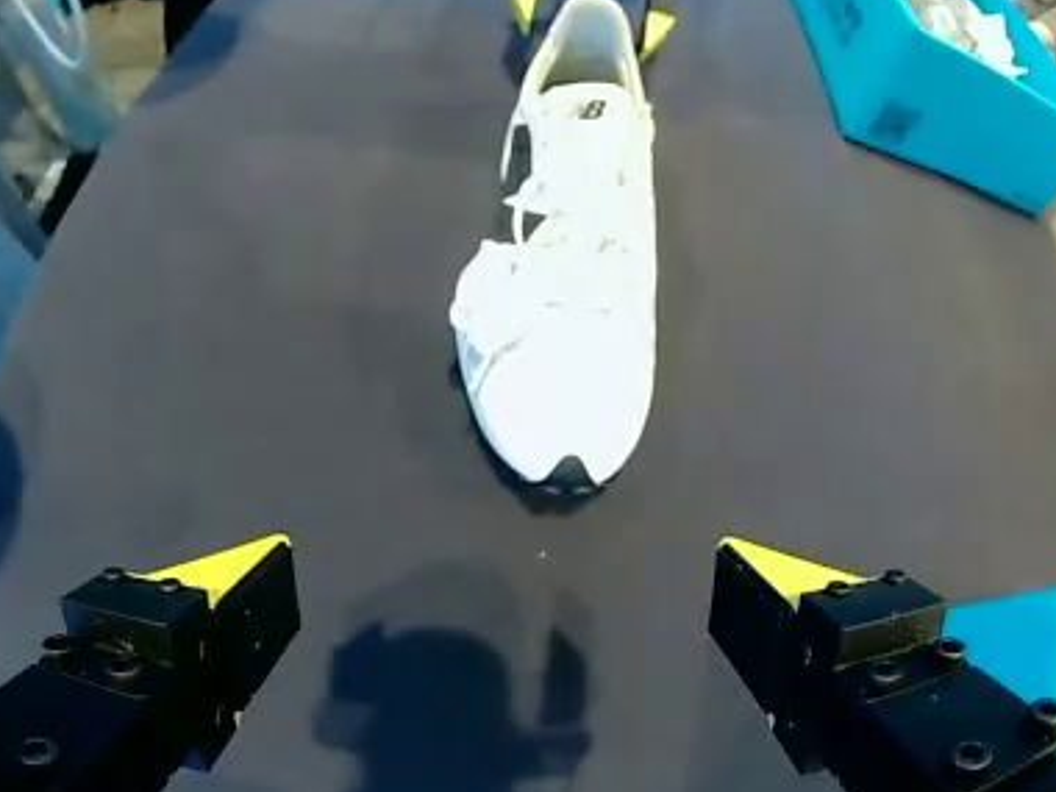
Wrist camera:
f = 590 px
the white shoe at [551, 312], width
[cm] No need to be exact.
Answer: 9 centimetres
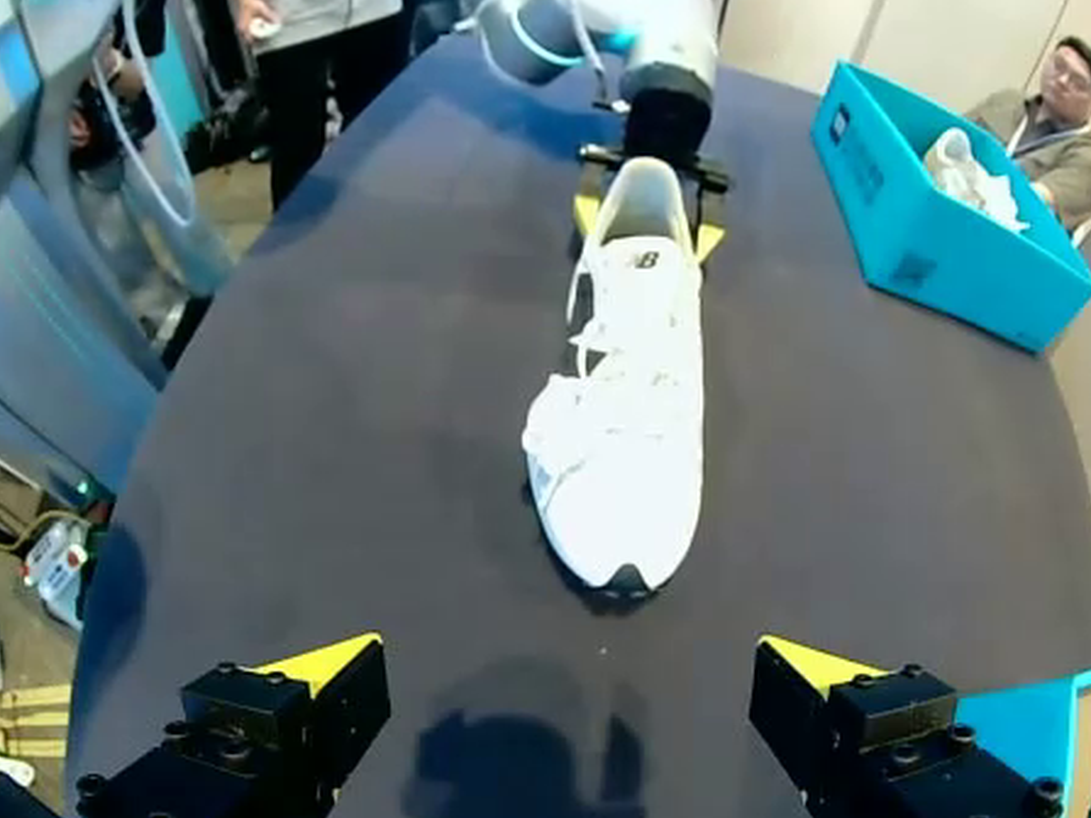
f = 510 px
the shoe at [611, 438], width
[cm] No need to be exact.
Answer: 9 centimetres
